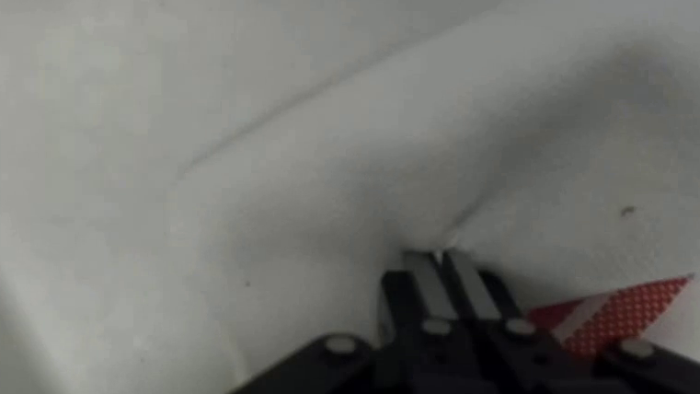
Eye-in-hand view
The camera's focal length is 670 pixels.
In this picture, how far from the camera is point (52, 106)?
165 mm
Range to the cloth at (549, 152)?
168 mm
please estimate depth for point (580, 318)
173 mm
How far into the scene is point (441, 99), counting from the camera?
164 mm
How far does point (52, 106) sit from point (412, 349)?
107 mm
How far do you reckon point (441, 99) is from the cloth at (549, 152)?
30 mm
depth of point (694, 225)
168 mm
In this picture, how far from the camera is point (536, 306)?
172 mm
